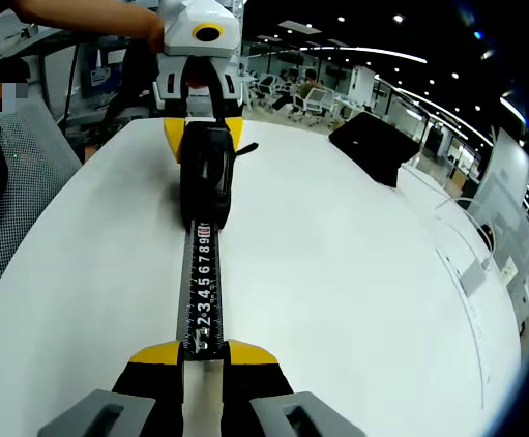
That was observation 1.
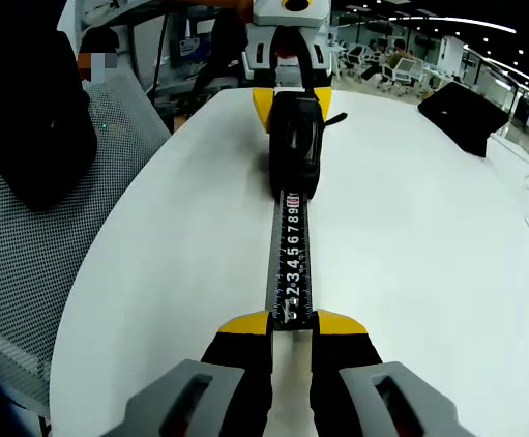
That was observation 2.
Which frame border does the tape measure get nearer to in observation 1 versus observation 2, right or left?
left
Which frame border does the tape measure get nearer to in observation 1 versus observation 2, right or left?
left
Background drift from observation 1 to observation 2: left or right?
right
